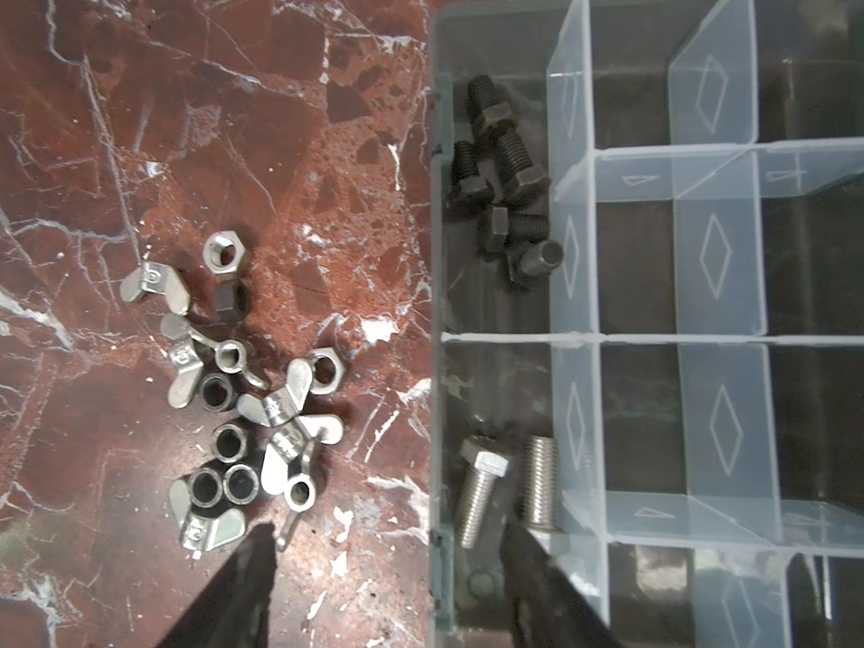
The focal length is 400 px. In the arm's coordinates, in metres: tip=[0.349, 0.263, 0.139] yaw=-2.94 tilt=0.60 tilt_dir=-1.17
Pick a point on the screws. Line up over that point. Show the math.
Screws: pixel (515, 158)
Spot straight below the gripper: (409, 443)
Error right in the picture ≈ 0.058 m
Error up in the picture ≈ 0.141 m
Picture right, in the arm's axes = (cos(yaw), sin(yaw)) = (cos(-2.94), sin(-2.94)) = (-0.980, -0.200)
Picture up, in the arm's axes = (-sin(yaw), cos(yaw)) = (0.200, -0.980)
Move = error right × picture right + error up × picture up = 0.058 × (-0.980, -0.200) + 0.141 × (0.200, -0.980) = (-0.029, -0.150) m
Goal = tip + move = (0.349, 0.263) + (-0.029, -0.150) = (0.320, 0.113) m
Distance to move = √((-0.029)² + (-0.150)²) = 0.153 m
Already lined up (within 0.02 m)? 0.153 ≥ 0.02, so no
